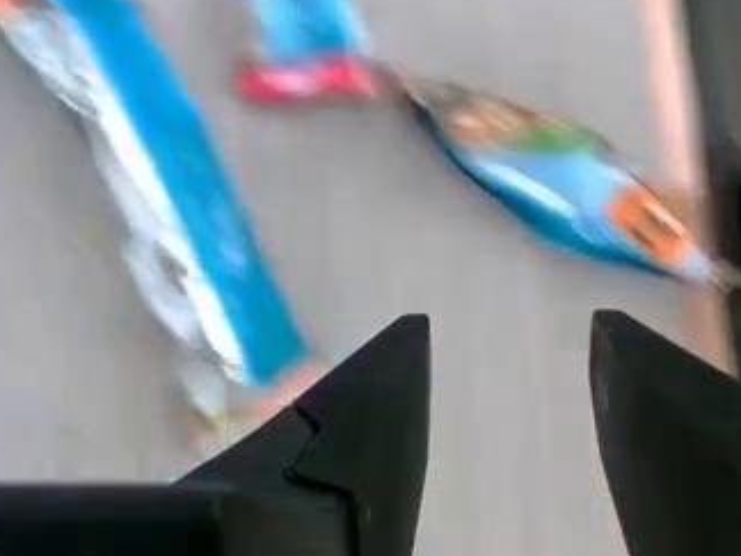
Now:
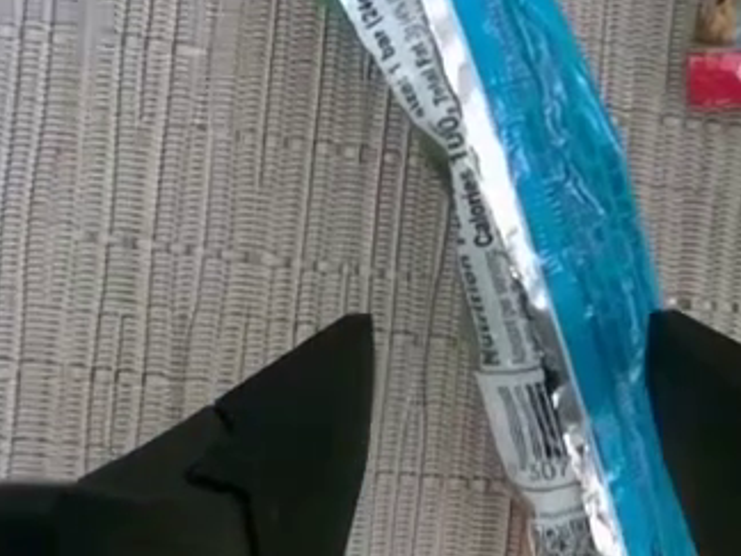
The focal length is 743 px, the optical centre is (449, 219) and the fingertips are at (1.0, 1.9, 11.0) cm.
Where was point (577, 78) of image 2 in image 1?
[179, 92]
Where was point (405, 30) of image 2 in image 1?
[64, 65]
